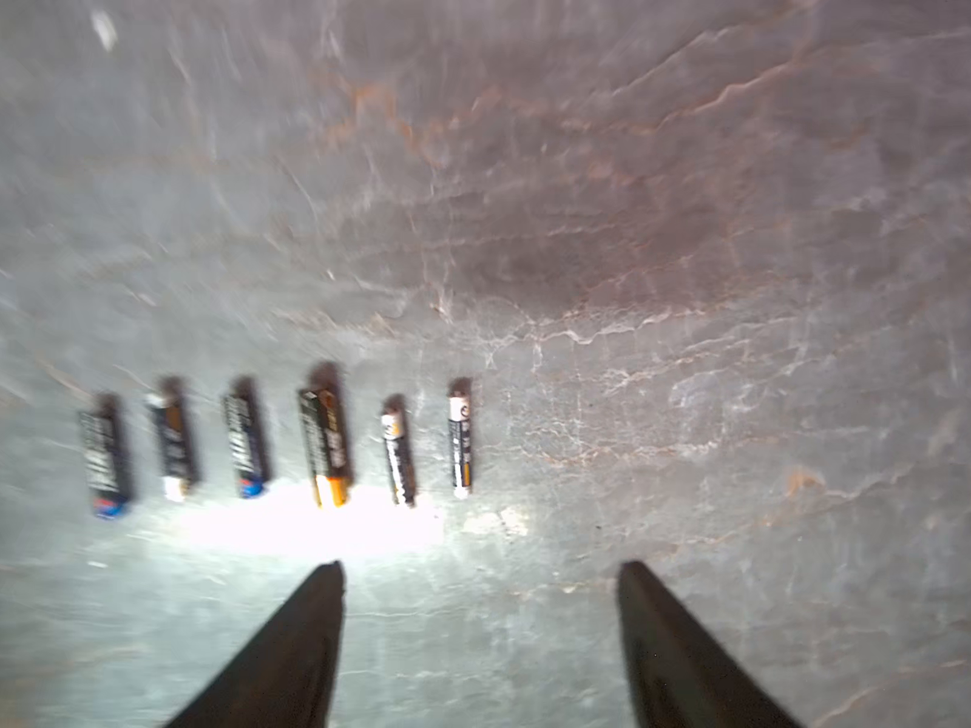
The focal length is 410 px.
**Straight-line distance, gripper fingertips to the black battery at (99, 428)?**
176 mm

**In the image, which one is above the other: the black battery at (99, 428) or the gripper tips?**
the black battery at (99, 428)

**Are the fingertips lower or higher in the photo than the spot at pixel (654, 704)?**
higher

